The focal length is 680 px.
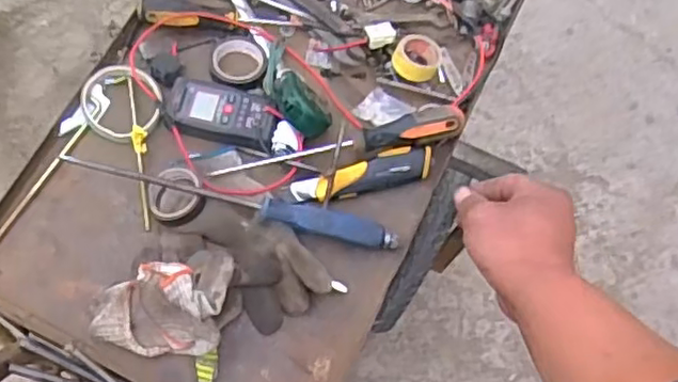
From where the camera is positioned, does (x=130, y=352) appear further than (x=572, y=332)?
Yes

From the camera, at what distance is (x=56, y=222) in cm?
65.1

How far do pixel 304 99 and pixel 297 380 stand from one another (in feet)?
0.89

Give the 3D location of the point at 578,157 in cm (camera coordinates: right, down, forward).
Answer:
(53.1, -7.1, 166.1)

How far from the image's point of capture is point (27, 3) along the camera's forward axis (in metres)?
1.68

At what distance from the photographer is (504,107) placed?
1690 mm

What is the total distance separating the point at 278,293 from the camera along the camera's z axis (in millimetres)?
631

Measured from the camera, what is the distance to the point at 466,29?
32.00 inches

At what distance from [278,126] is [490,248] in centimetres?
27.6

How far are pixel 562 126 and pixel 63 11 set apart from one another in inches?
48.67

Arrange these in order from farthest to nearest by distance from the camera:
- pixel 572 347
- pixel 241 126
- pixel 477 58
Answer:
pixel 477 58
pixel 241 126
pixel 572 347

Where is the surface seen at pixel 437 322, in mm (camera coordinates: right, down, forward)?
(198, 273, 1435)

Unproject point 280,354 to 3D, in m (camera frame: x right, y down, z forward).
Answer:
(-0.054, 0.152, 0.624)

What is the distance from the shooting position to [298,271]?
0.64 m

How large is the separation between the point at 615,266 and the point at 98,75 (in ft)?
4.03

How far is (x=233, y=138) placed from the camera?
693 millimetres

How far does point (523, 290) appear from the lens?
478 mm

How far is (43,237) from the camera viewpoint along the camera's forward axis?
2.112 ft

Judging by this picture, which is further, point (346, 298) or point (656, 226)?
point (656, 226)

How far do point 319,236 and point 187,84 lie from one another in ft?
0.69

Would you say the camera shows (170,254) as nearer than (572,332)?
No

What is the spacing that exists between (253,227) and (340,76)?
0.21 metres

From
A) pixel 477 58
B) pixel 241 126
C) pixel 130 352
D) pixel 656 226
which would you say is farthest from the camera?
pixel 656 226
